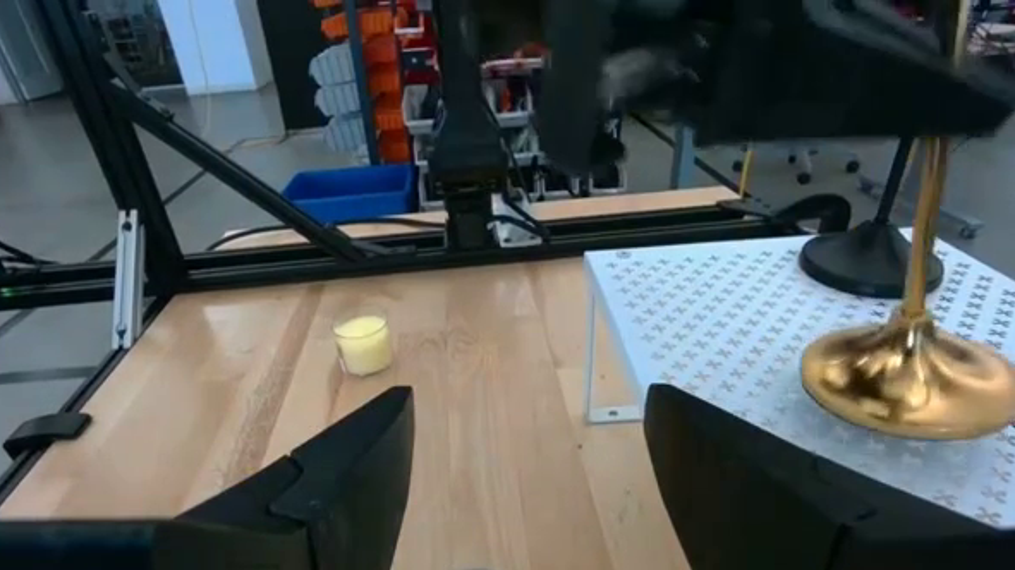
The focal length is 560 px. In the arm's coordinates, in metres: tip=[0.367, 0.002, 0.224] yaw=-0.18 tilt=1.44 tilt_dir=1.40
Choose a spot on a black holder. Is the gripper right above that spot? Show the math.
Black holder: pixel (856, 260)
Going straight down, the gripper lands: below the image
Offset right in the image ≈ 0.190 m
Offset up in the image ≈ 0.191 m
Image right, in the arm's axes = (cos(yaw), sin(yaw)) = (cos(-0.18), sin(-0.18)) = (0.984, -0.179)
Image up, in the arm's axes = (-sin(yaw), cos(yaw)) = (0.179, 0.984)
Move = offset right × image right + offset up × image up = 0.190 × (0.984, -0.179) + 0.191 × (0.179, 0.984) = (0.221, 0.154) m
Goal = tip + move = (0.367, 0.002) + (0.221, 0.154) = (0.588, 0.156) m
Distance to move = √(0.221² + 0.154²) = 0.269 m
Lined up (within 0.02 m)? 0.269 ≥ 0.02, so no
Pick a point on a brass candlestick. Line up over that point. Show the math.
Brass candlestick: pixel (916, 383)
Going straight down, the gripper lands: below the image
Offset right in the image ≈ 0.141 m
Offset up in the image ≈ 0.073 m
Image right, in the arm's axes = (cos(yaw), sin(yaw)) = (cos(-0.18), sin(-0.18)) = (0.984, -0.179)
Image up, in the arm's axes = (-sin(yaw), cos(yaw)) = (0.179, 0.984)
Move = offset right × image right + offset up × image up = 0.141 × (0.984, -0.179) + 0.073 × (0.179, 0.984) = (0.152, 0.047) m
Goal = tip + move = (0.367, 0.002) + (0.152, 0.047) = (0.519, 0.049) m
Distance to move = √(0.152² + 0.047²) = 0.159 m
Lined up already (within 0.02 m)? 0.159 ≥ 0.02, so no
